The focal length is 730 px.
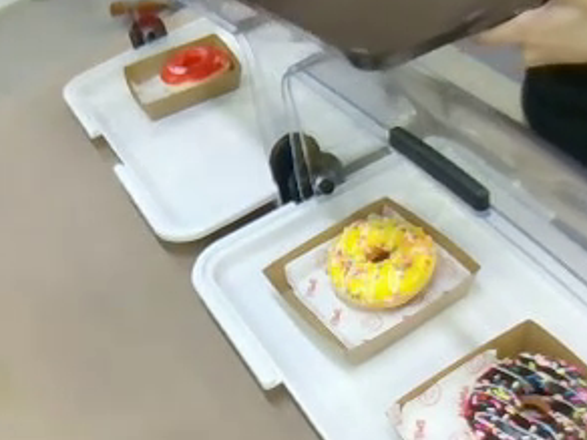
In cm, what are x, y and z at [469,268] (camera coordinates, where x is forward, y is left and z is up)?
(61.1, -15.1, -3.9)

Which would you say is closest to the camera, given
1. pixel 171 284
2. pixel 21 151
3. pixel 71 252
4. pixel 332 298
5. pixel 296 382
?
pixel 296 382

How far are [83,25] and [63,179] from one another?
2.860 metres

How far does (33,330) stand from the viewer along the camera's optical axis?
692mm

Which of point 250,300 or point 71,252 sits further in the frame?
point 71,252

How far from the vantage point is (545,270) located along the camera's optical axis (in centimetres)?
38.1

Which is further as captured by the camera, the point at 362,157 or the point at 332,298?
the point at 362,157

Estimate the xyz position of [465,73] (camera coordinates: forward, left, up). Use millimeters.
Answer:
(2425, -586, 511)

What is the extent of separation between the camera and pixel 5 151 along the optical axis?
97.6 cm

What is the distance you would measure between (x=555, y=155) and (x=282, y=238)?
30.0cm

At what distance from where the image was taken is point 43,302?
2.361 ft

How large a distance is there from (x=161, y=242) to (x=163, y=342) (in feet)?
0.458

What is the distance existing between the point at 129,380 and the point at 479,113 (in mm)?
371

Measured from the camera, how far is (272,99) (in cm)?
68.7

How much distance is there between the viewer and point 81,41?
3.331 meters

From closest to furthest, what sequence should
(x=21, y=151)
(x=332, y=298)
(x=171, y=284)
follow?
(x=332, y=298) < (x=171, y=284) < (x=21, y=151)

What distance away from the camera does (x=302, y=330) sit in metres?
0.611

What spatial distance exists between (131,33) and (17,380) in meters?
0.584

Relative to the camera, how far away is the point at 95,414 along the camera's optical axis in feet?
1.958

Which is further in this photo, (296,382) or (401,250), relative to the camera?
(401,250)

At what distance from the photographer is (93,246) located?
0.771 m

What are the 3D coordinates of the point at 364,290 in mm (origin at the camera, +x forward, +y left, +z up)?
(607, -60, -58)

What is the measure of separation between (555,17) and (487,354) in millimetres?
267
